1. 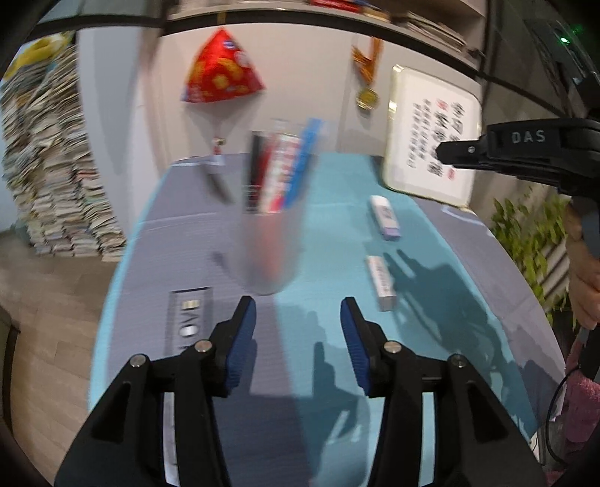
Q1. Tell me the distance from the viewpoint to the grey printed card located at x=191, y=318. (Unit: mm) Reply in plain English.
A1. I'd say 181 mm.

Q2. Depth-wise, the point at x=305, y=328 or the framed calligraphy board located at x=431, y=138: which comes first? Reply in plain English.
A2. Going with the point at x=305, y=328.

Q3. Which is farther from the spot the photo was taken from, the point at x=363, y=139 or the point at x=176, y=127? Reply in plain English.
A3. Farther: the point at x=363, y=139

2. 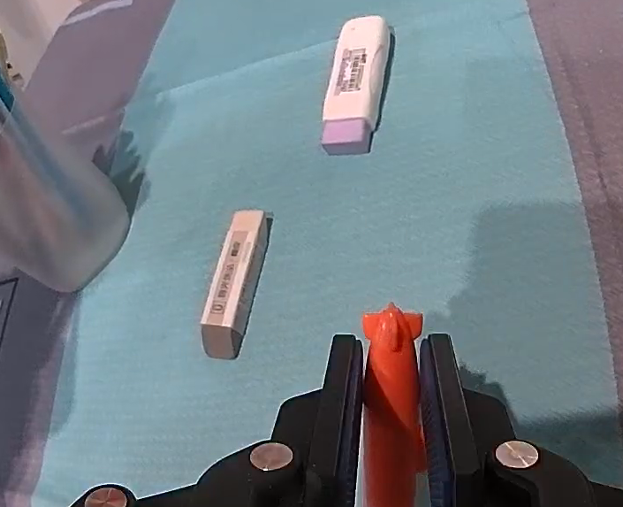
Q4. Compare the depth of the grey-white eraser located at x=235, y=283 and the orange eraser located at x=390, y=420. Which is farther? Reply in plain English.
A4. The grey-white eraser is further away.

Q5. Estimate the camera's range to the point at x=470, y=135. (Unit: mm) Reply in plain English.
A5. Somewhere near 223 mm.

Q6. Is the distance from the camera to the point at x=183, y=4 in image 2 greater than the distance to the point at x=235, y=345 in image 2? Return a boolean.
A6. True

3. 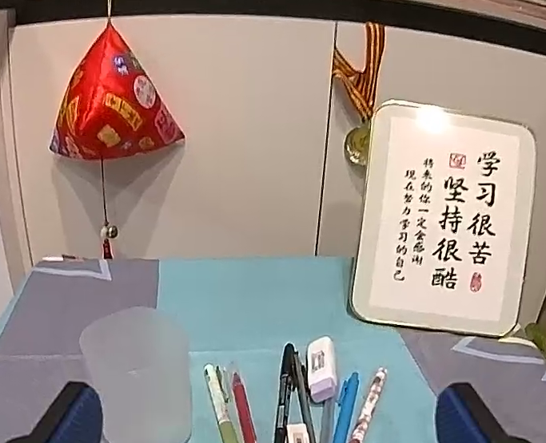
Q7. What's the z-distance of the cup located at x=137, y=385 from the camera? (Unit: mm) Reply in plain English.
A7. It's about 298 mm away.

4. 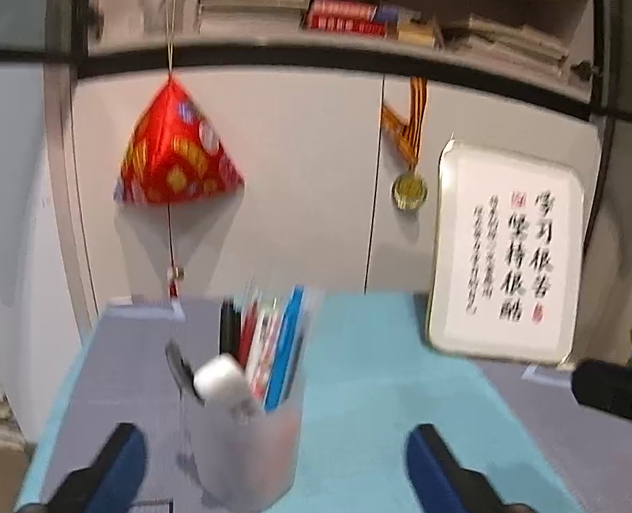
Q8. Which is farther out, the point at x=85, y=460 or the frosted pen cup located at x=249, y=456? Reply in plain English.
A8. The more distant is the point at x=85, y=460.

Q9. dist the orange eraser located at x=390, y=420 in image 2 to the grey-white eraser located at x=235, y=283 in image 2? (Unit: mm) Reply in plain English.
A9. 122 mm or so.

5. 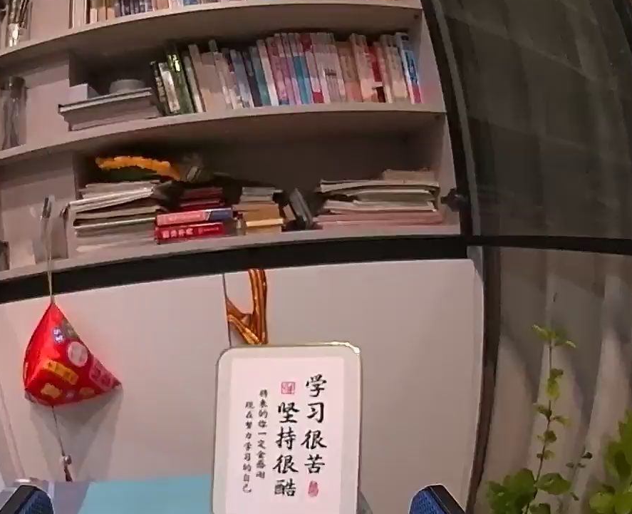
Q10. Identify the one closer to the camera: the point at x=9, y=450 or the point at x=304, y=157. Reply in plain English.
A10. The point at x=9, y=450 is the nearer one.

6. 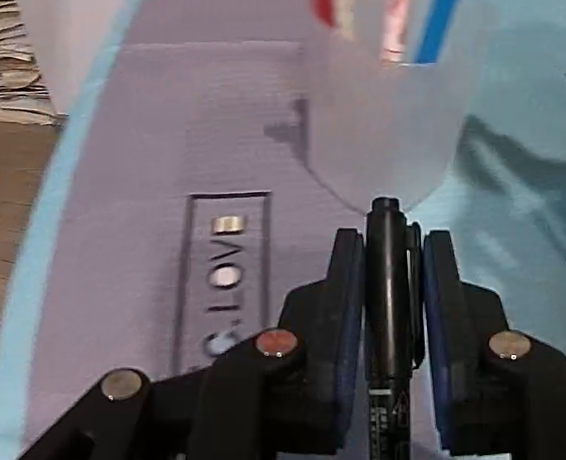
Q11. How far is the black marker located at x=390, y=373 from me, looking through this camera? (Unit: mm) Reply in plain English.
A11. Its depth is about 97 mm.

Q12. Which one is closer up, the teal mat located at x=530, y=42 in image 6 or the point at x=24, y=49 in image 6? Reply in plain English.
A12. Looks like the teal mat located at x=530, y=42 in image 6.

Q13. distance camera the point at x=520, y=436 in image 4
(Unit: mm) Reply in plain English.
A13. 329 mm or so.

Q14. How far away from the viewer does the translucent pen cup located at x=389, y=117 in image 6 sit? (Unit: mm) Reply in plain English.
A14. Approximately 185 mm.

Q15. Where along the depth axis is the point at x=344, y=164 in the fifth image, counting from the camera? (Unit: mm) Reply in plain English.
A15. Close to 1142 mm.

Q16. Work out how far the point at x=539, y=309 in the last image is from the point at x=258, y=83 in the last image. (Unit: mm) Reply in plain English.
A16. Somewhere around 197 mm.

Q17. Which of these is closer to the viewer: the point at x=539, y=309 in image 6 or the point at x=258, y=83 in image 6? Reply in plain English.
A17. the point at x=539, y=309 in image 6

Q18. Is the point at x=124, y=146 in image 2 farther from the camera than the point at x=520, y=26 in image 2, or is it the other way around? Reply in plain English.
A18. The point at x=124, y=146 in image 2 is more distant.

